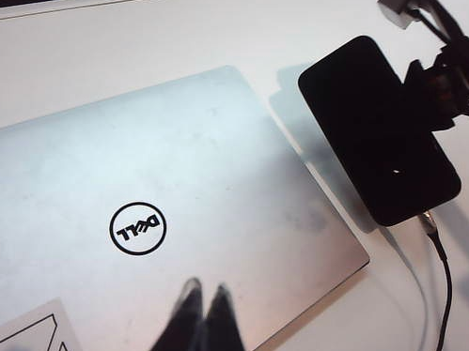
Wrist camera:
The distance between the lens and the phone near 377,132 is 37.3cm.
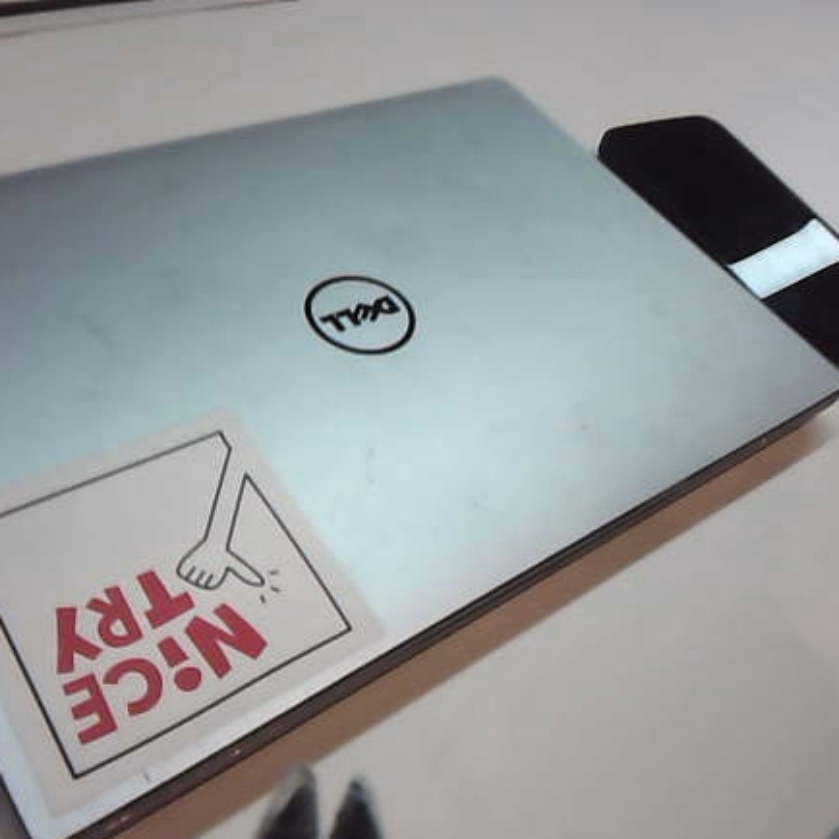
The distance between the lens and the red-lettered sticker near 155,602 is 23.2cm.
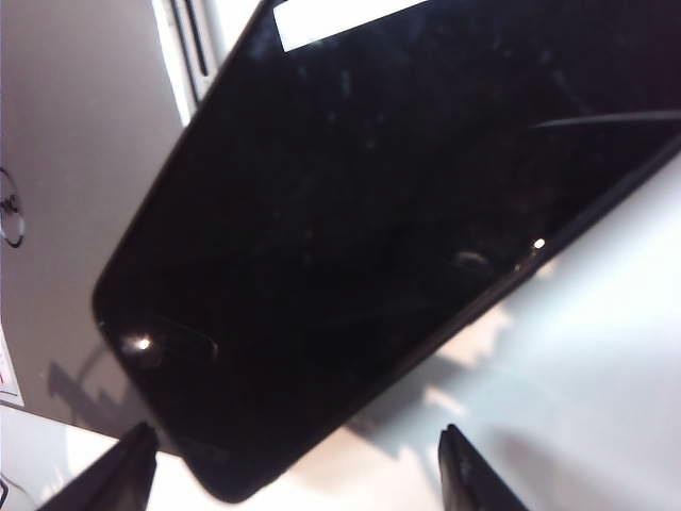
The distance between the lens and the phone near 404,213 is 9.9cm.
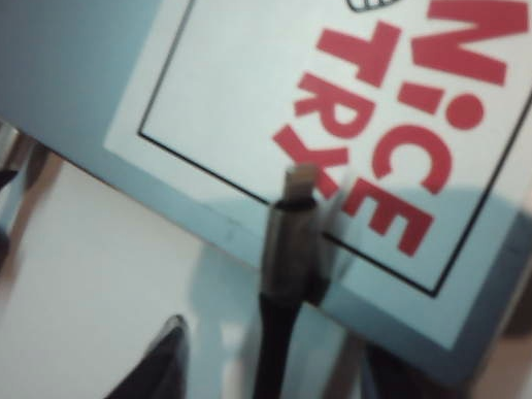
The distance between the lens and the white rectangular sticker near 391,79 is 9.0cm.
